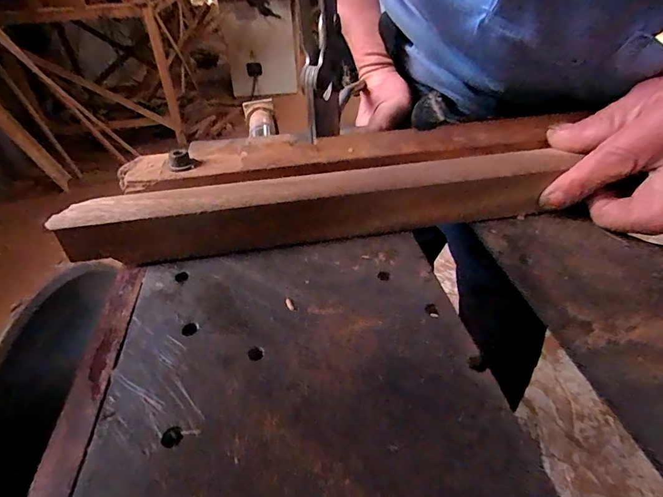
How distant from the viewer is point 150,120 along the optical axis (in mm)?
2341

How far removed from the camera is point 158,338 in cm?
18.4

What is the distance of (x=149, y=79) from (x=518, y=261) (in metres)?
2.740

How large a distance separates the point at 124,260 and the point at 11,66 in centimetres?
267.5

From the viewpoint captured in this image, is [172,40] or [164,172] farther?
[172,40]

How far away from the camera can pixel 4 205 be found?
6.608 ft

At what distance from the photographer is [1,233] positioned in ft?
6.525

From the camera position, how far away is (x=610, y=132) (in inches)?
8.87

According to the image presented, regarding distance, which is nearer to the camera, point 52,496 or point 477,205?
point 52,496

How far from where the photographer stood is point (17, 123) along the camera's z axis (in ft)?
6.664

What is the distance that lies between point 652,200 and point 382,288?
0.153 meters

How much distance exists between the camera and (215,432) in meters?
0.146

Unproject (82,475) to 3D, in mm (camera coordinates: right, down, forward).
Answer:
(-89, 81, 137)

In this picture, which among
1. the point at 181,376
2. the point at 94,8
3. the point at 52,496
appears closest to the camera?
the point at 52,496

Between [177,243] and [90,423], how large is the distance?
9.9 cm

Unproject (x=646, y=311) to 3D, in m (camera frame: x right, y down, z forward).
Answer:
(0.152, 0.031, 0.185)

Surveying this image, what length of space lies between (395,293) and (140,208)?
14.6 cm

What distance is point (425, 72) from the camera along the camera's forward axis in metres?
0.362

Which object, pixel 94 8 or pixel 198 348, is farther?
pixel 94 8

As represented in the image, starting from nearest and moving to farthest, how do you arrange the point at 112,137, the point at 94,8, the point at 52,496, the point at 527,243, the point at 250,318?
the point at 52,496
the point at 250,318
the point at 527,243
the point at 94,8
the point at 112,137

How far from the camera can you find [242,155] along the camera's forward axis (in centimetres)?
24.9

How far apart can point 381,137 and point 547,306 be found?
0.145 metres

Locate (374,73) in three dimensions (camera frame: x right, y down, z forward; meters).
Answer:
(0.045, -0.182, 0.399)
